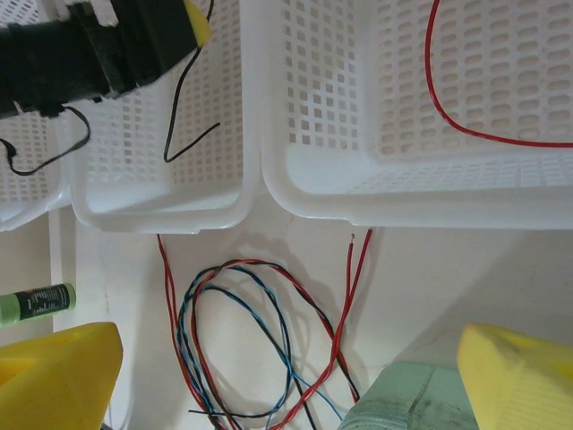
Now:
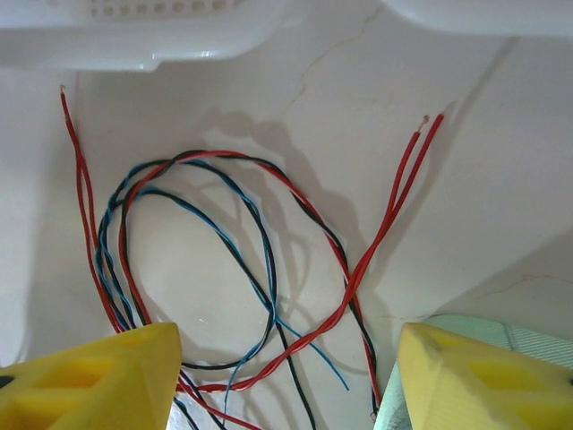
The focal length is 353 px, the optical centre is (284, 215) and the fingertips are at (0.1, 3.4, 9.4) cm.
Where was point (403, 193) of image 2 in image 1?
[355, 280]
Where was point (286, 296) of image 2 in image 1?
[298, 356]
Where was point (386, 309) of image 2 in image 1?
[362, 361]
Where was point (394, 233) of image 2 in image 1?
[357, 307]
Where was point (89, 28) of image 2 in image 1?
[161, 215]
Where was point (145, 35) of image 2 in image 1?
[192, 219]
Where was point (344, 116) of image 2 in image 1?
[316, 233]
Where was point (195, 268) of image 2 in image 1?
[239, 340]
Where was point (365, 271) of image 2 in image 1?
[344, 335]
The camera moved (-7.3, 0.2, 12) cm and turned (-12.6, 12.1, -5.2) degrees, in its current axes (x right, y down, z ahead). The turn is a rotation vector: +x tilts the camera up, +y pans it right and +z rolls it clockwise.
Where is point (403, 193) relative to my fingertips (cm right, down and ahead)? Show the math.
Match in image 1: (355, 280)
Lens distortion: small
Without the rotation = (355, 280) rotated by (12.6, -12.1, 5.2) degrees = (276, 204)
Disparity in x = 276 - 403 = -127 px
Pixels from centre = 276 - 284 = -8 px
Depth = (focal length * move right - pixels from centre * move ahead) / disparity = (353 * (-7.3) - (-8) * 12) / (-127) = (-2576.9 - (-96)) / (-127) = -2480.9 / (-127) = 19.5 cm
Right of the camera = (x - centre x) * depth / focal length = (403 - 284) * 19.5 / 353 = 6.6 cm
Down from the camera = (y - centre y) * depth / focal length = (193 - 215) * 19.5 / 353 = -1.2 cm
From the fingertips = (right, down, depth) - fingertips = (6.6, -1.2, 19.5) - (0.1, 3.4, 9.4) = (6.5, -4.6, 10.1) cm
Between the fingers? no
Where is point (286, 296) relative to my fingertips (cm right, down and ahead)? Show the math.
Match in image 1: (298, 356)
Lens distortion: small
Without the rotation = (298, 356) rotated by (12.6, -12.1, 5.2) degrees = (215, 271)
Disparity in x = 215 - 286 = -71 px
Pixels from centre = 215 - 284 = -69 px
Depth = (focal length * move right - pixels from centre * move ahead) / disparity = (353 * (-7.3) - (-69) * 12) / (-71) = (-2576.9 - (-828)) / (-71) = -1748.9 / (-71) = 24.6 cm
Right of the camera = (x - centre x) * depth / focal length = (286 - 284) * 24.6 / 353 = 0.1 cm
Down from the camera = (y - centre y) * depth / focal length = (296 - 215) * 24.6 / 353 = 5.6 cm
From the fingertips = (right, down, depth) - fingertips = (0.1, 5.6, 24.6) - (0.1, 3.4, 9.4) = (0.0, 2.2, 15.2) cm
Between the fingers? no
